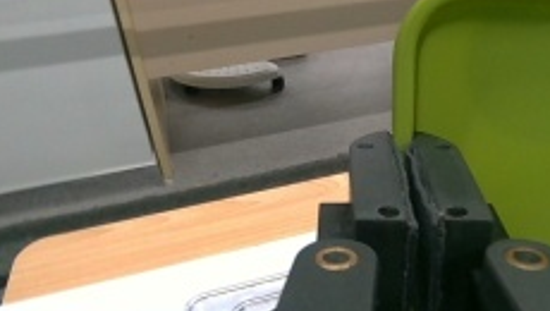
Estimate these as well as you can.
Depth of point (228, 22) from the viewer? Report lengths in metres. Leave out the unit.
1.42

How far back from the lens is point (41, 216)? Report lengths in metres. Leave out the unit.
1.52

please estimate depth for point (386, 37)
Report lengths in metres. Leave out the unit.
1.53

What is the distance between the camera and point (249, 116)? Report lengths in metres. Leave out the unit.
1.87

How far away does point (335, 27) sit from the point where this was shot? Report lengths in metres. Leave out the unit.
1.49

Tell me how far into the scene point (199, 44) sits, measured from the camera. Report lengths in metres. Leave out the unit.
1.43

